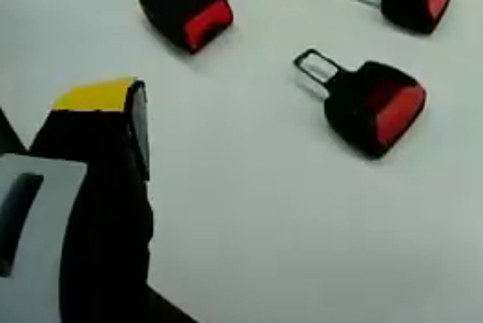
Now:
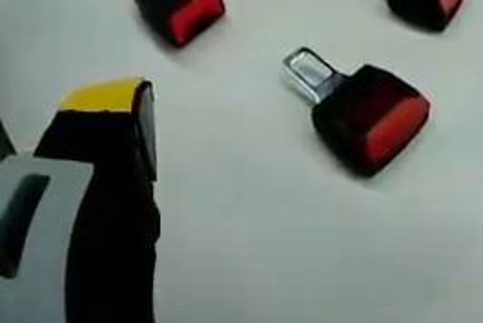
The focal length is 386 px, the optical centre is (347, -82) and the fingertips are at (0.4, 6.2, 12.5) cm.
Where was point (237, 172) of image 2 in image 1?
[255, 160]
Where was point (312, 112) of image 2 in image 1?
[324, 104]
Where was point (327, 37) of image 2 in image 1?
[328, 40]
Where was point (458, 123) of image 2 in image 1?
[451, 111]
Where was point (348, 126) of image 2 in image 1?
[362, 111]
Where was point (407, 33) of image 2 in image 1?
[399, 36]
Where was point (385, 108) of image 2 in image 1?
[387, 98]
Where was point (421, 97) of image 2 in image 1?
[419, 86]
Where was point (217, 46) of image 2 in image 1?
[226, 51]
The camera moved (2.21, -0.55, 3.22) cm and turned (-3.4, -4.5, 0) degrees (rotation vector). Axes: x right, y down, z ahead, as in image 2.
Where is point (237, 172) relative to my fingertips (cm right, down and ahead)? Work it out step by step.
In image 1: (255, 160)
Lens distortion: too large to triangulate
Depth ≈ 17.6 cm
Right of the camera ≈ -6.1 cm
Down from the camera ≈ 14.3 cm
Offset = (right, down, depth) − fingertips = (-6.1, 14.3, 17.6) − (0.4, 6.2, 12.5) = (-6.5, 8.1, 5.1) cm
If I closed now, would that point be between the fingertips? no
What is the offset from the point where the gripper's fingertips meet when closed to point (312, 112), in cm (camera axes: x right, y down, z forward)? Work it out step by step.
In image 1: (324, 104)
Lens distortion: large, but it mostly cancels out here
Without the rotation = (324, 104) rotated by (3.4, 4.5, 0) degrees = (355, 76)
Disparity in x = 355 − 312 = 43 px
Pixels from centre = 355 − 347 = 8 px
Depth = (focal length × move right − pixels from centre × move ahead) ÷ disparity = (386 × 2.21 − 8 × 3.22) ÷ 43 = (853.06 − 25.76) ÷ 43 = 827.3 ÷ 43 = 19.2 cm
Right of the camera ≈ -1.9 cm
Down from the camera ≈ 10.6 cm
Offset = (right, down, depth) − fingertips = (-1.9, 10.6, 19.2) − (0.4, 6.2, 12.5) = (-2.3, 4.4, 6.7) cm
If I closed now, would that point be between the fingertips? no
